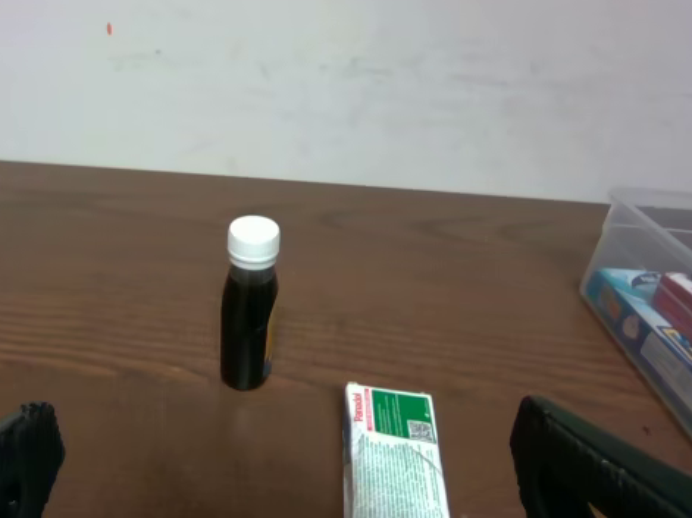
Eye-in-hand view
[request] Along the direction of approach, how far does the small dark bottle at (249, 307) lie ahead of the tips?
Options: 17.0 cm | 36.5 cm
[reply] 17.0 cm
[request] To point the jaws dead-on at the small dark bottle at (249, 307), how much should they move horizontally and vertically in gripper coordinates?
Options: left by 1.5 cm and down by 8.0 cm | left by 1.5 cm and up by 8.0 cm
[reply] left by 1.5 cm and down by 8.0 cm
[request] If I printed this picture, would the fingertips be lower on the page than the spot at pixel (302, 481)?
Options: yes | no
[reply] no
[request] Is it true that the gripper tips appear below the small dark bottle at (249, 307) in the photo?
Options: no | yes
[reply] yes
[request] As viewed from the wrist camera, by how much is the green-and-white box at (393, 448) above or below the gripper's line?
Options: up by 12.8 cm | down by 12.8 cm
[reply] down by 12.8 cm
